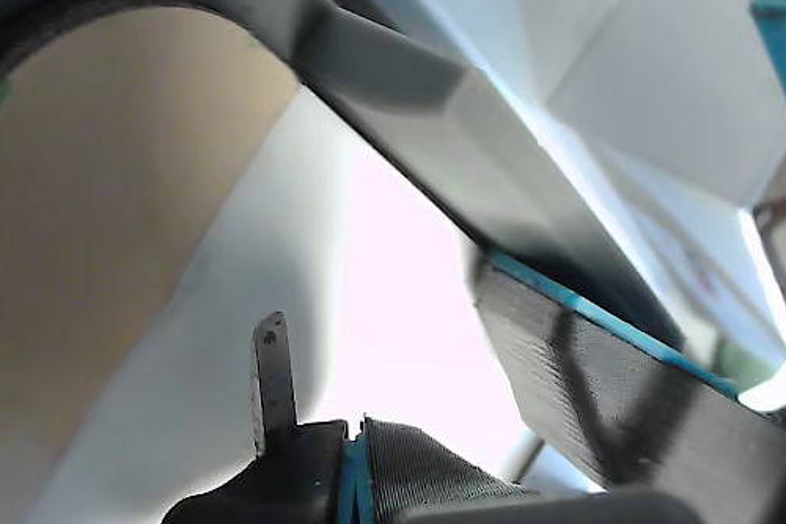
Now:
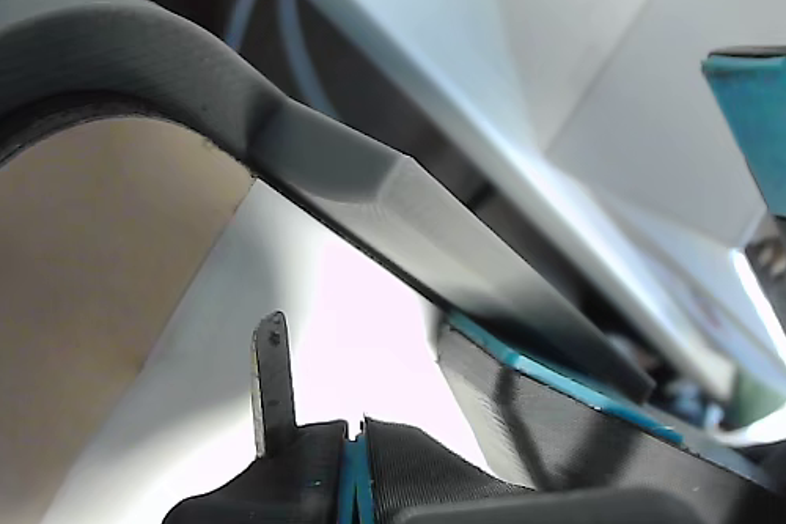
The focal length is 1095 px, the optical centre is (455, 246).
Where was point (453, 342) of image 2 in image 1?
[497, 283]
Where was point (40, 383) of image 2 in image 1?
[54, 311]
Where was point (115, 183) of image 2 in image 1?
[154, 83]
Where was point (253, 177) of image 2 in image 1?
[300, 82]
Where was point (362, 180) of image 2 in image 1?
[425, 94]
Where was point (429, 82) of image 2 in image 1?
[434, 24]
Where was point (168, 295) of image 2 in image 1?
[201, 215]
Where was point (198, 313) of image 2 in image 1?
[231, 239]
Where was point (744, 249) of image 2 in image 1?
[751, 209]
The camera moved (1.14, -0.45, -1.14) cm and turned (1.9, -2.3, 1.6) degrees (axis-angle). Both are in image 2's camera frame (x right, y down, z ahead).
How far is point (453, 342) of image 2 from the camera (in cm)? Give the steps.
Same point in image 1: (497, 283)
Lens distortion: small
Corrected for the turn = (497, 283) rotated by (-1.9, 2.3, -1.6) degrees = (543, 318)
Disparity in x = 543 − 453 = 90 px
Pixels from centre = 543 − 455 = 88 px
Depth = (focal length × move right − pixels from centre × move ahead) ÷ disparity = (1095 × 1.14 − 88 × (-1.14)) ÷ 90 = (1248.3 − (-100.32)) ÷ 90 = 1348.62 ÷ 90 = 15.0 cm
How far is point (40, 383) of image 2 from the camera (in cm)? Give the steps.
Same point in image 1: (54, 311)
Lens distortion: too large to triangulate
Depth by eye ≈ 11.2 cm
